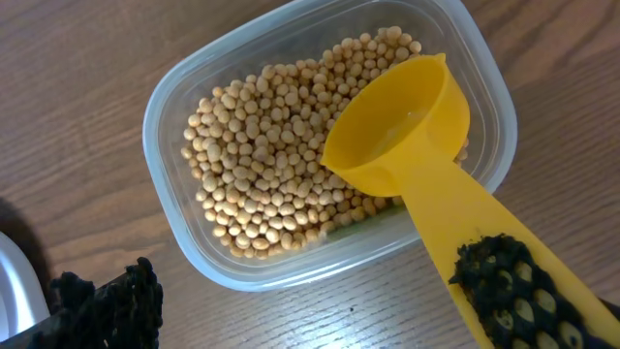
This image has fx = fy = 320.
The distance from the camera to pixel (x=552, y=28) is 20.2 cm.
From the viewpoint of this photo, the yellow scoop near (x=397, y=126) is 14.0 cm away.
Of the two, pixel (x=345, y=314) and pixel (x=170, y=198), the one nearest the camera is pixel (x=170, y=198).
Of pixel (x=364, y=273) and pixel (x=304, y=82), the lower depth value goes to pixel (x=304, y=82).
The segment joining pixel (x=448, y=328) and the yellow scoop near (x=397, y=126) has a length of 14.3 cm.
As far as I can tell, pixel (x=448, y=328) is 20.0 cm from the camera.
